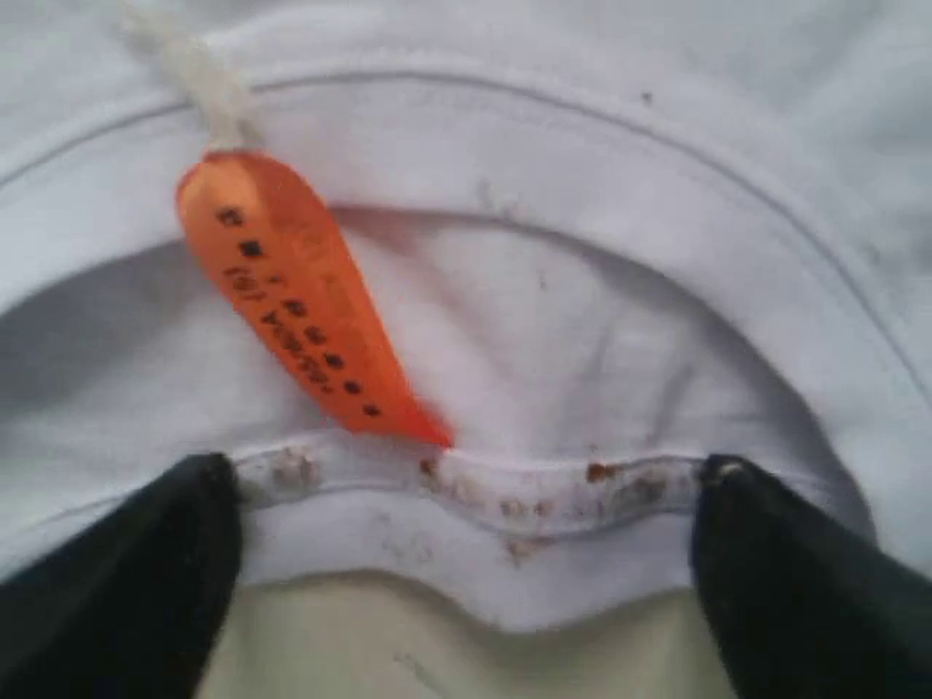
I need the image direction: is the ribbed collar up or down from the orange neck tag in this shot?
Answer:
Down
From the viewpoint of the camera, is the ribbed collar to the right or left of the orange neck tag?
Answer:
Right
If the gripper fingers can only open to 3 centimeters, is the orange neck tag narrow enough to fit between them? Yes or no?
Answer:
Yes
